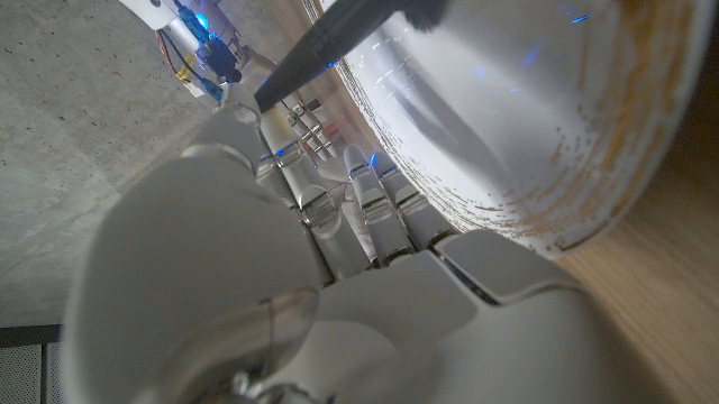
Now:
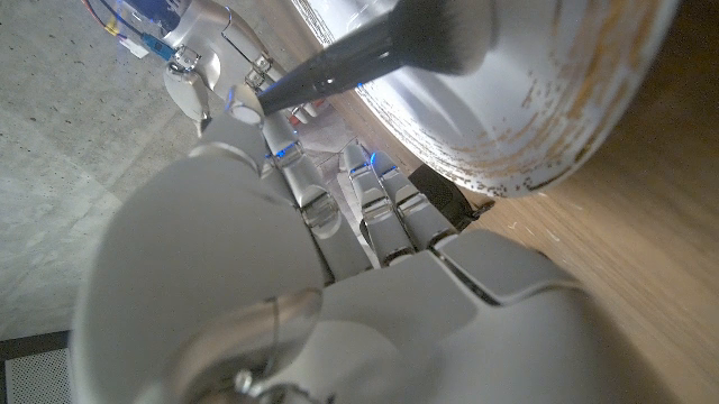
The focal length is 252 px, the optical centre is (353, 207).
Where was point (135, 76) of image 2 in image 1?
[164, 91]
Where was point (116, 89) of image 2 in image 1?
[144, 99]
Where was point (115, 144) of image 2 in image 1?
[133, 148]
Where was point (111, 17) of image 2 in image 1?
[182, 66]
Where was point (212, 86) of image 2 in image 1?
hidden
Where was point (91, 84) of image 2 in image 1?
[123, 93]
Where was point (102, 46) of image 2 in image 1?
[141, 62]
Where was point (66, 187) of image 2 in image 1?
[77, 184]
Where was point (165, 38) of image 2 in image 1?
[222, 85]
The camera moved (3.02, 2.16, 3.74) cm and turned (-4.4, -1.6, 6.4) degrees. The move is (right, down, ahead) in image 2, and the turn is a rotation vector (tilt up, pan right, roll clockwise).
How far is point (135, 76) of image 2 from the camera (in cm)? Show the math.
Match in image 1: (164, 91)
Lens distortion: small, but non-square pixels can throw off triangulation
Depth by eye: about 67.3 cm
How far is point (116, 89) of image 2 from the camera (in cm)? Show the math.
Match in image 1: (144, 99)
Lens distortion: small, but non-square pixels can throw off triangulation
Depth by eye: about 67.0 cm
